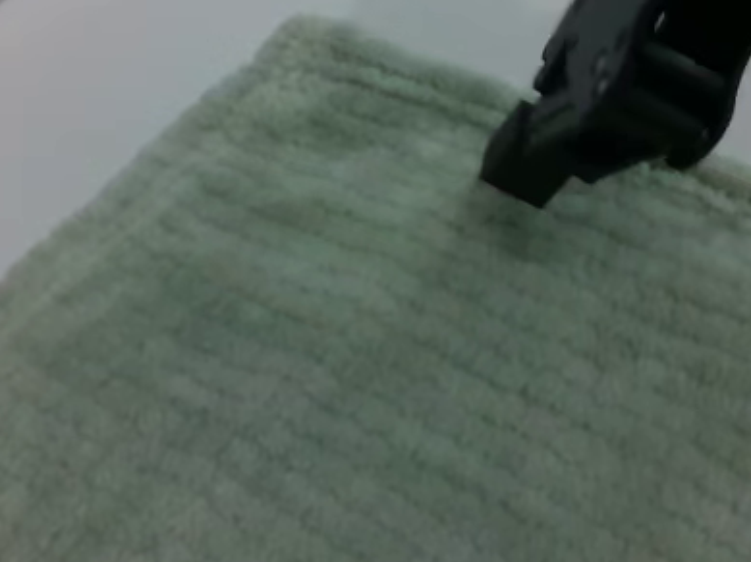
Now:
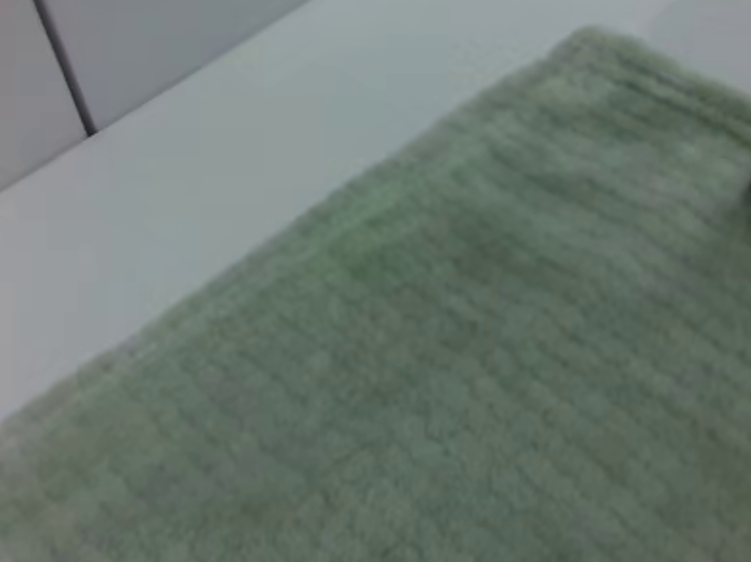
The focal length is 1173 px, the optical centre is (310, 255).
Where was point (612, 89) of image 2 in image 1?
[332, 88]
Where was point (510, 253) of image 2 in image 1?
[238, 311]
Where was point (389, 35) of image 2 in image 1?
[65, 60]
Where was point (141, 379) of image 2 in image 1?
out of view
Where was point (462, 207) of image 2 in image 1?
[173, 261]
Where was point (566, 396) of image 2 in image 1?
[327, 488]
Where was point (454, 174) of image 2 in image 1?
[160, 221]
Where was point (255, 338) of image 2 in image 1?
out of view
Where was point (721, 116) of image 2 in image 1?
[458, 103]
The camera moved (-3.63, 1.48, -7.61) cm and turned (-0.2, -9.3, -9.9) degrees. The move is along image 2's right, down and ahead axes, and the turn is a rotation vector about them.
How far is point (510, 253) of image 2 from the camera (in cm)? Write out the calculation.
Match in image 1: (238, 311)
Lens distortion: small
Without the rotation = (238, 311) rotated by (0.2, 9.3, 9.9) degrees = (420, 310)
Disparity in x = 420 - 510 = -90 px
Pixels from centre = 420 - 310 = 110 px
Depth = (focal length * move right - pixels from centre * move ahead) / disparity = (1173 * (-3.63) - 110 * (-7.61)) / (-90) = (-4257.99 - (-837.1)) / (-90) = -3420.89 / (-90) = 38.0 cm
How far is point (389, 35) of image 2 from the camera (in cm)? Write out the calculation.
Match in image 1: (65, 60)
Lens distortion: small
Without the rotation = (65, 60) rotated by (0.2, 9.3, 9.9) degrees = (294, 37)
Disparity in x = 294 - 389 = -95 px
Pixels from centre = 294 - 310 = -16 px
Depth = (focal length * move right - pixels from centre * move ahead) / disparity = (1173 * (-3.63) - (-16) * (-7.61)) / (-95) = (-4257.99 - 121.76) / (-95) = -4379.75 / (-95) = 46.1 cm
